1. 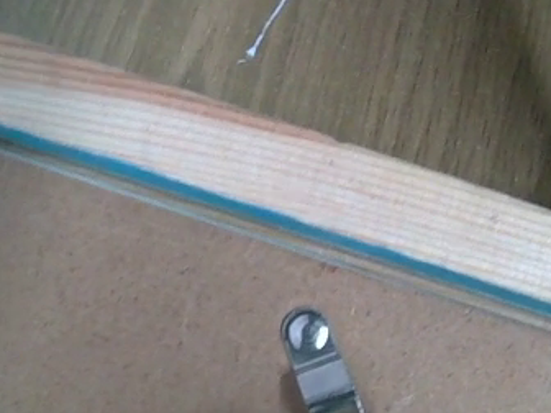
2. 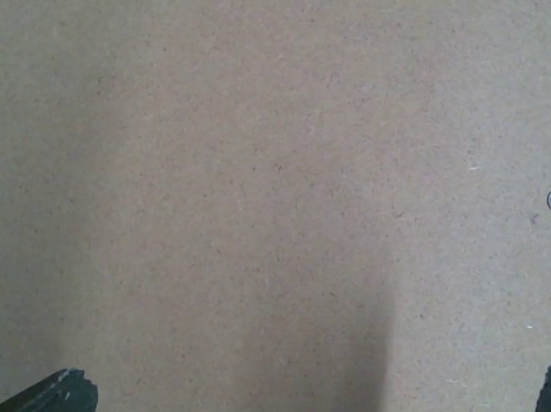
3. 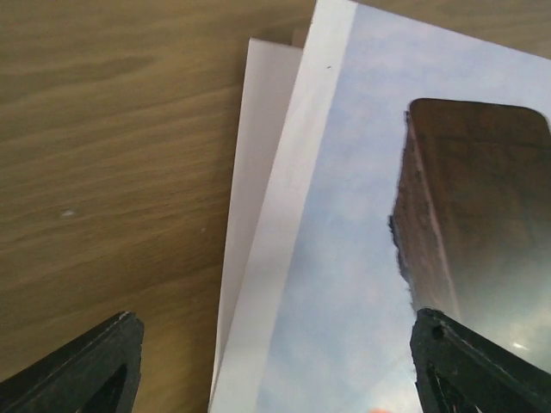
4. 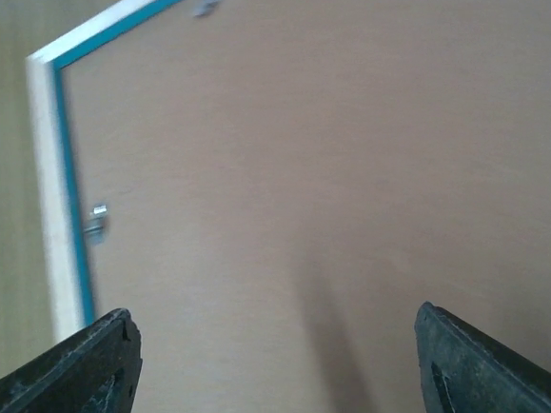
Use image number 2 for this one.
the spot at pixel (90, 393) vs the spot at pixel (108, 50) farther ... spot at pixel (108, 50)
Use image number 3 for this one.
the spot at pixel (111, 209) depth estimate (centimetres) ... 14.2
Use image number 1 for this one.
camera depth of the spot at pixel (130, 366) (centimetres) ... 10.3
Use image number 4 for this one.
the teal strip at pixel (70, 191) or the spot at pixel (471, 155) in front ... spot at pixel (471, 155)
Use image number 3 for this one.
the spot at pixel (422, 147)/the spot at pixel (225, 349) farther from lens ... spot at pixel (422, 147)
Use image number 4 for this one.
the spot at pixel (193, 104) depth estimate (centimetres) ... 20.1
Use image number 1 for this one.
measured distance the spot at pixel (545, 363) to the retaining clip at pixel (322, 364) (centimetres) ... 3.6
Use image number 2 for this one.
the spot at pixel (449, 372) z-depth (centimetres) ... 15.2
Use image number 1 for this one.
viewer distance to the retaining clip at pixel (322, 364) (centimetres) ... 9.9
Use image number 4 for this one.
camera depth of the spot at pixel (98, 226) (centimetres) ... 19.8
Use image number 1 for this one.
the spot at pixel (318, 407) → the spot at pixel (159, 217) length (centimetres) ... 4.0
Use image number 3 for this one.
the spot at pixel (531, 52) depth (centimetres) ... 22.2
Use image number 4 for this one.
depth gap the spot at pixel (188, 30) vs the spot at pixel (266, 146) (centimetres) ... 3.8
